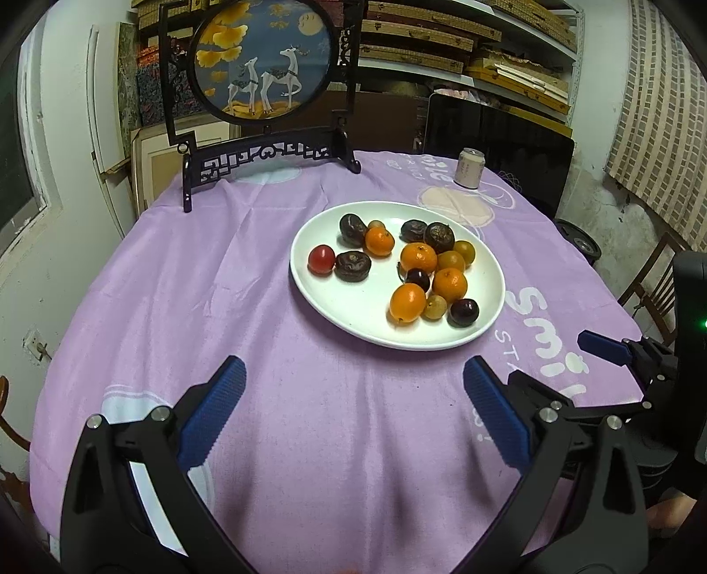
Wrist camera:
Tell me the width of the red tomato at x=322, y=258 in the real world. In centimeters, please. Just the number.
3.0
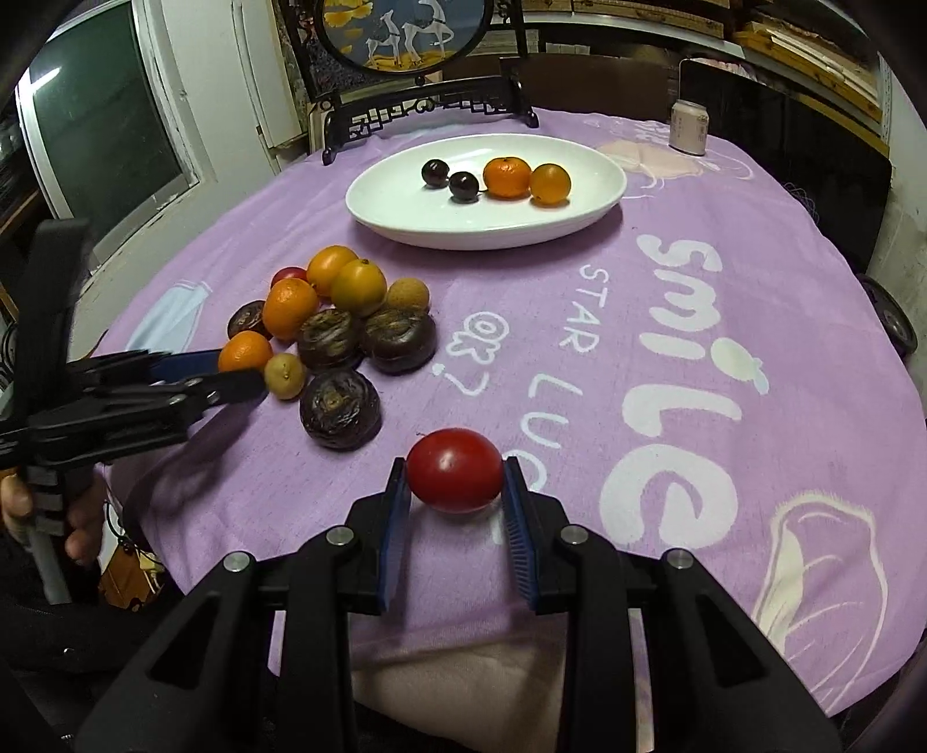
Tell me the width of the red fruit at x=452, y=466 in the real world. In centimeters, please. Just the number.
3.0
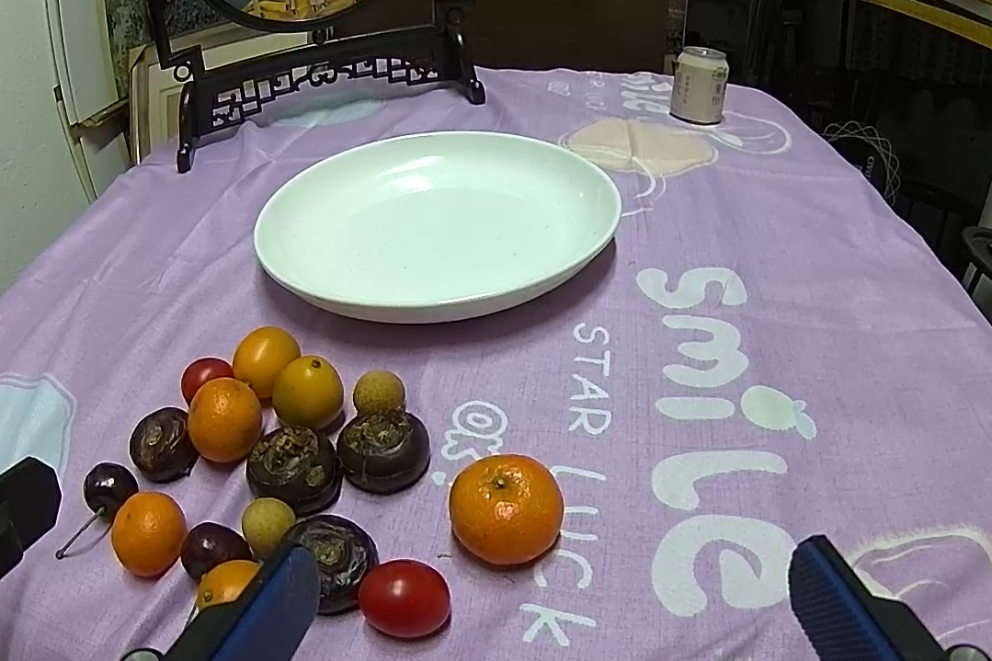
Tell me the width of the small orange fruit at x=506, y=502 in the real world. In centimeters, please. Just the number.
4.4
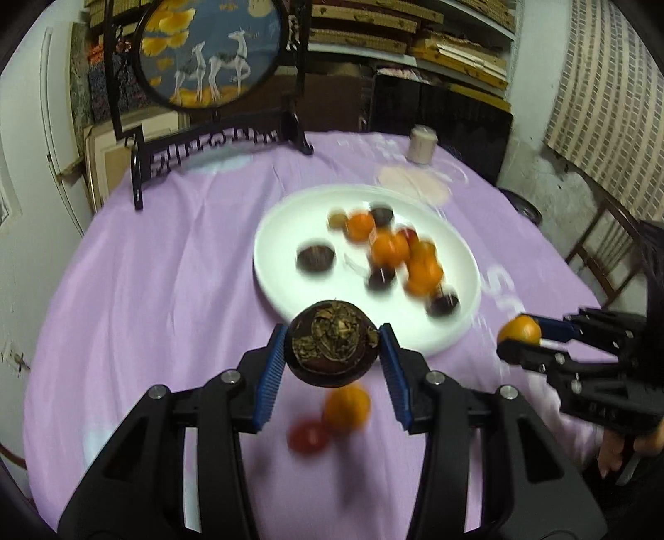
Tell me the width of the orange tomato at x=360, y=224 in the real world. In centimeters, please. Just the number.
3.5
